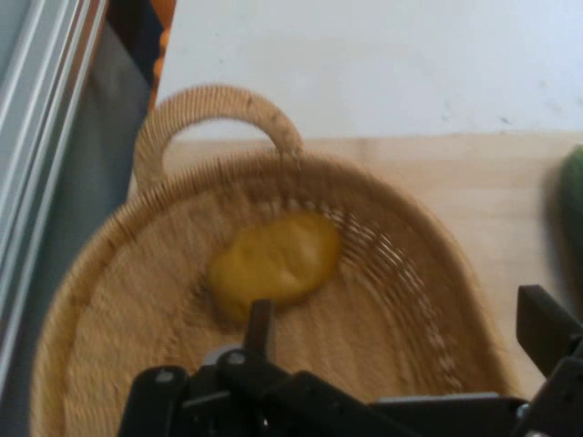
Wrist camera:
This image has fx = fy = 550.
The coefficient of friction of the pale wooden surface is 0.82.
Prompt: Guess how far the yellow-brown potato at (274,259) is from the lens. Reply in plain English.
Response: I'd estimate 35.1 cm.

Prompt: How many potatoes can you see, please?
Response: There is one potato.

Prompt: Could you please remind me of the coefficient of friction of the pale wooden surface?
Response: 0.82

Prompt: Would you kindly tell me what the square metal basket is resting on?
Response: The basket is round and woven, not square metal.

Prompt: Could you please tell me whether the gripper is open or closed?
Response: The gripper is open.

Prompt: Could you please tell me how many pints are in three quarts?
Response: Six pints

